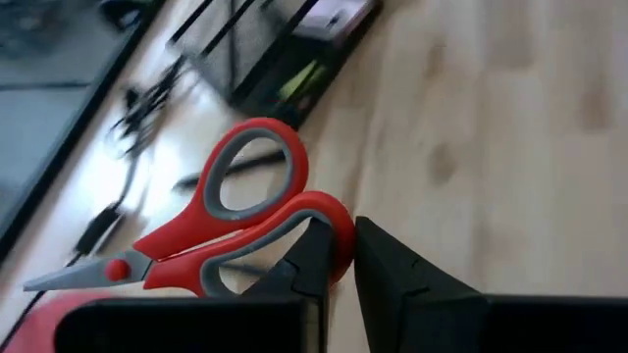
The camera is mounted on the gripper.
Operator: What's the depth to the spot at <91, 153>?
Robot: About 16.3 inches.
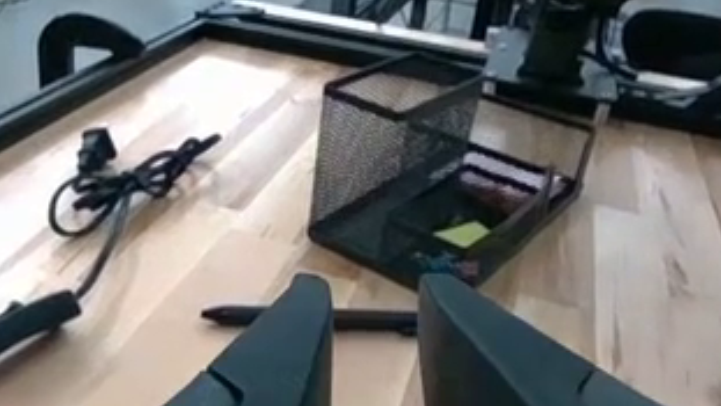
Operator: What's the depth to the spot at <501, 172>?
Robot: About 22.0 inches.
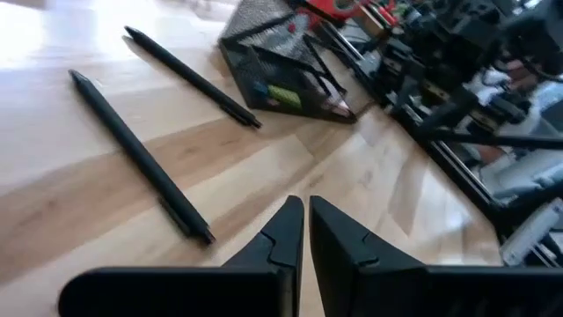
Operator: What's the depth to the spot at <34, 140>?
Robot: About 5.7 inches.
